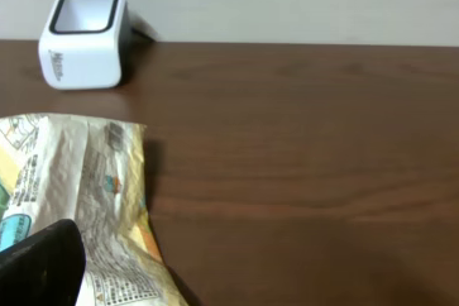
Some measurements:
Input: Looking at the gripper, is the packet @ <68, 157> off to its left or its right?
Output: left
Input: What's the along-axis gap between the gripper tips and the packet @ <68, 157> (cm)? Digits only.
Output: 15.5
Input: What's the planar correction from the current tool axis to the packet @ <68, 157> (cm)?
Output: left 14.2 and down 6.9
